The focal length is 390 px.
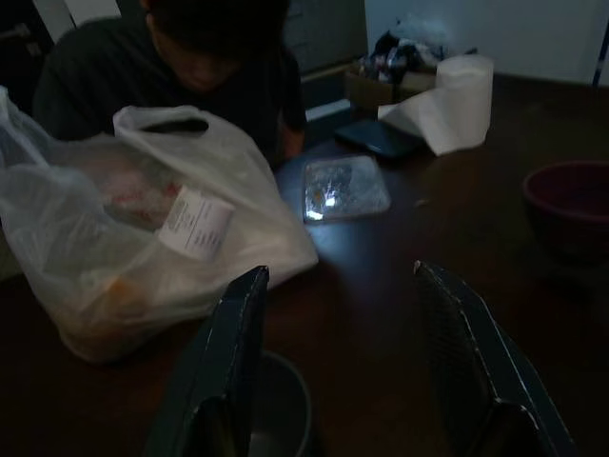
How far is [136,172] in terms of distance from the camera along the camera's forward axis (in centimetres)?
40.8

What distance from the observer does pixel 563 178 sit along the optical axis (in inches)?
13.82

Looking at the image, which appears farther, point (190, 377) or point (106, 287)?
point (106, 287)

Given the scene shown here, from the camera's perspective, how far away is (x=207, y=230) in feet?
1.112

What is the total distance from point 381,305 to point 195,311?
0.169 metres

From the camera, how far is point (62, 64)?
57.3 centimetres

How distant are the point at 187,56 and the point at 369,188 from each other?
1.006 ft

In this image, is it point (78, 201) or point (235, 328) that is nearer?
point (235, 328)

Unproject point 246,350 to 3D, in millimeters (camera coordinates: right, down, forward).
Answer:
(-13, 25, 81)

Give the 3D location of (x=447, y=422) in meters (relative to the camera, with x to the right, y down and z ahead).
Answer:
(0.030, 0.042, 0.084)

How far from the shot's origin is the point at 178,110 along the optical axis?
1.340 feet

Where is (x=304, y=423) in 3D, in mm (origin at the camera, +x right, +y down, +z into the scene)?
(-4, 115, 230)

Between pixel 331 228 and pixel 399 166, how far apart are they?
0.576 ft

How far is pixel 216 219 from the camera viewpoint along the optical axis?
0.341 meters

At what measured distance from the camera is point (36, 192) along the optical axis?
1.022ft

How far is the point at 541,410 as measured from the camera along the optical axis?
0.210 feet

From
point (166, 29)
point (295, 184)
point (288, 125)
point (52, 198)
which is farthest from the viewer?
point (288, 125)

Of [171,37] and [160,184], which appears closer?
[160,184]

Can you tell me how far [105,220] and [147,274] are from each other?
62mm

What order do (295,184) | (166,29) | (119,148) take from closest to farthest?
(119,148)
(166,29)
(295,184)

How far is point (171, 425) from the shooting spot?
0.201ft

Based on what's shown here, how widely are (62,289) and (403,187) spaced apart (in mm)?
405
